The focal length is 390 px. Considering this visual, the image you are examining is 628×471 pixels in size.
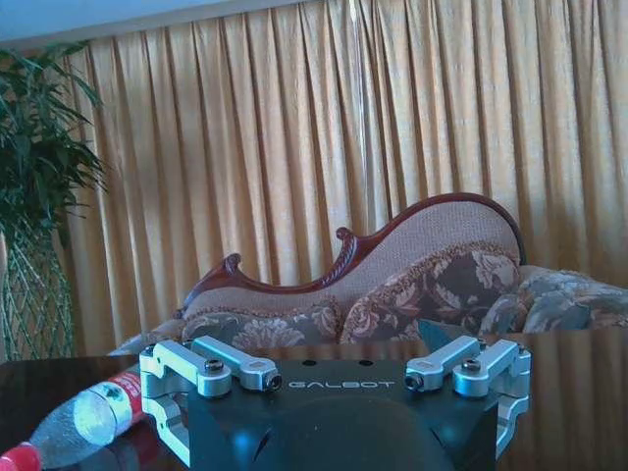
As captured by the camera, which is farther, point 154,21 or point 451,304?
point 154,21

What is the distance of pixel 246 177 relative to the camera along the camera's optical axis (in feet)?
8.016

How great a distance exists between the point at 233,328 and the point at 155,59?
1.875m

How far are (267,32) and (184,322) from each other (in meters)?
1.803

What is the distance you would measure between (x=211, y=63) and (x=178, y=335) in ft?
5.600

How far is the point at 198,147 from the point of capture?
2476 millimetres

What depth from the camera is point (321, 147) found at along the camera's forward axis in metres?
2.369

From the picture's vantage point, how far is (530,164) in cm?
225.1

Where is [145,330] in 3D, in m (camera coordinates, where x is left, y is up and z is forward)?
(1.093, -0.614, 2.545)

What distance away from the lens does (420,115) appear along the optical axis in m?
2.320

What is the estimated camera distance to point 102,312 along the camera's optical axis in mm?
2602

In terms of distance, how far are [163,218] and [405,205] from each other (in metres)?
1.566

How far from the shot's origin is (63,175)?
6.451 feet

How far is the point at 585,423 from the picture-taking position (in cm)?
39.0

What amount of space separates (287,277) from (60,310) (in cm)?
124.5

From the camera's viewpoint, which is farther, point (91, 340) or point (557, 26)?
point (91, 340)

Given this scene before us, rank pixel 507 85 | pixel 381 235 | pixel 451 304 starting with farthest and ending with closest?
pixel 507 85, pixel 381 235, pixel 451 304

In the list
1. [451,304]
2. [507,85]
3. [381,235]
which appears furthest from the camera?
[507,85]

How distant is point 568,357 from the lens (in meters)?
0.538

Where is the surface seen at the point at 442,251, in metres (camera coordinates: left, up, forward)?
(-0.533, -0.055, 1.551)

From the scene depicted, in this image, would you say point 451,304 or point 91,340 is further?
point 91,340

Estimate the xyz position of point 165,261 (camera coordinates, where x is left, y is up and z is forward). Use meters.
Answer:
(0.967, -0.157, 2.563)

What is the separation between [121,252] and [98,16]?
1.422 m
